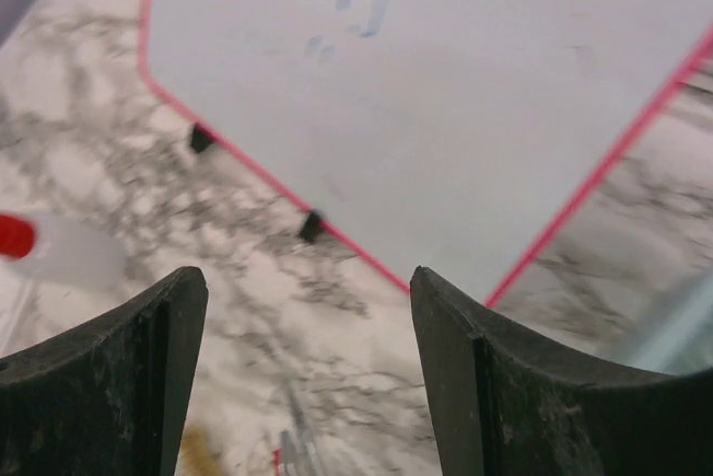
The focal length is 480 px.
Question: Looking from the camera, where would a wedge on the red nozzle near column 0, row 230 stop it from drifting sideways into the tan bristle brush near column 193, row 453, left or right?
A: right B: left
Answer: A

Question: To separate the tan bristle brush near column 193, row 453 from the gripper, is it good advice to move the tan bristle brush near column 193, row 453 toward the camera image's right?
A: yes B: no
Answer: B

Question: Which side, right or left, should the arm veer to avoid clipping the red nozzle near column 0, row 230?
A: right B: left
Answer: A

